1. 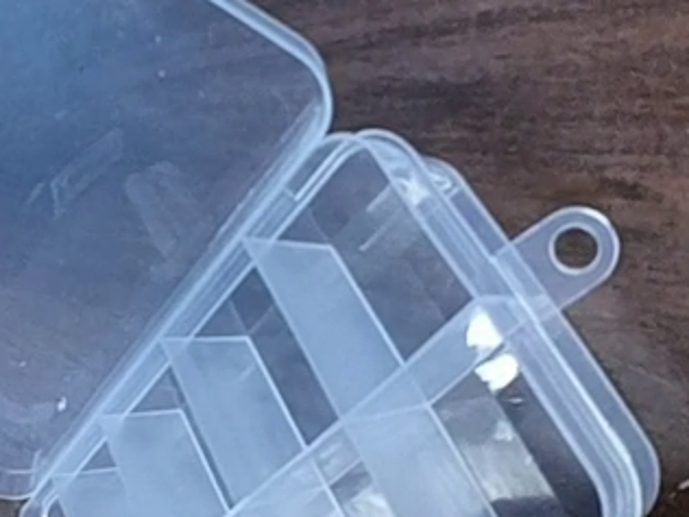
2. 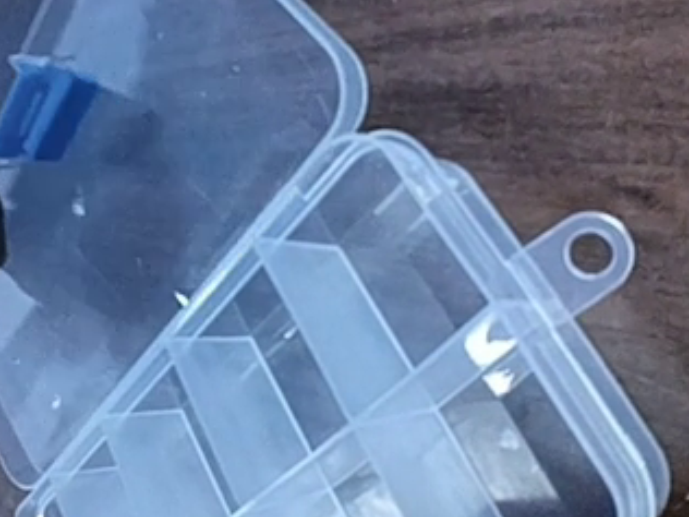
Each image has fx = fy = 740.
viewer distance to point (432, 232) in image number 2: 10cm
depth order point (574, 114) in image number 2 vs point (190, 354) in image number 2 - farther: point (190, 354) in image number 2
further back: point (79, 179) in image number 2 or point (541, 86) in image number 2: point (79, 179) in image number 2
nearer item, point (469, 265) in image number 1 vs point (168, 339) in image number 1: point (469, 265) in image number 1
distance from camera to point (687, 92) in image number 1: 8cm
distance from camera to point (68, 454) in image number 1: 16cm
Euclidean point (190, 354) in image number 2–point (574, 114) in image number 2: 8cm
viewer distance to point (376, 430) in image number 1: 10cm
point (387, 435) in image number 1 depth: 10cm
